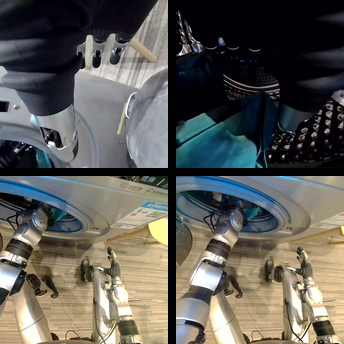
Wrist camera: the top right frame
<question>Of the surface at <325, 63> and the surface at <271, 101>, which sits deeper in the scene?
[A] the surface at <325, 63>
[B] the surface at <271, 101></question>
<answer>B</answer>
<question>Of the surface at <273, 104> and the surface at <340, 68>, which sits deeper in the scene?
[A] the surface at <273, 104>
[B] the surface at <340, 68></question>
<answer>A</answer>
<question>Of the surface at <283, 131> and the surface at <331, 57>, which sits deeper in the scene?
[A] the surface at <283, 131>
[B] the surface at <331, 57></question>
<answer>A</answer>
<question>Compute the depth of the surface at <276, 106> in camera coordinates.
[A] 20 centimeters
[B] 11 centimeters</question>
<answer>B</answer>
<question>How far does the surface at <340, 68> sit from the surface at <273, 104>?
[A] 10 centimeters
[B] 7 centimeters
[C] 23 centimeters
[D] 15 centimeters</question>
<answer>B</answer>
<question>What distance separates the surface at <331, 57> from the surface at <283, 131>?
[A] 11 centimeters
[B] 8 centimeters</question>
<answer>B</answer>
